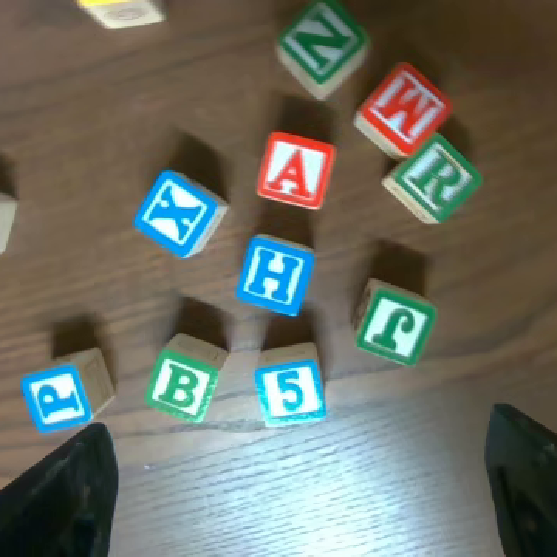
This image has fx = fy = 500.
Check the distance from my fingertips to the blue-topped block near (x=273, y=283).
About 5.5 in.
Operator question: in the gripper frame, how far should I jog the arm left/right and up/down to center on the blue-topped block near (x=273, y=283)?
Left by 0.3 in / down by 1.1 in.
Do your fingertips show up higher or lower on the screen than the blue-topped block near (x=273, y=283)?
Lower.
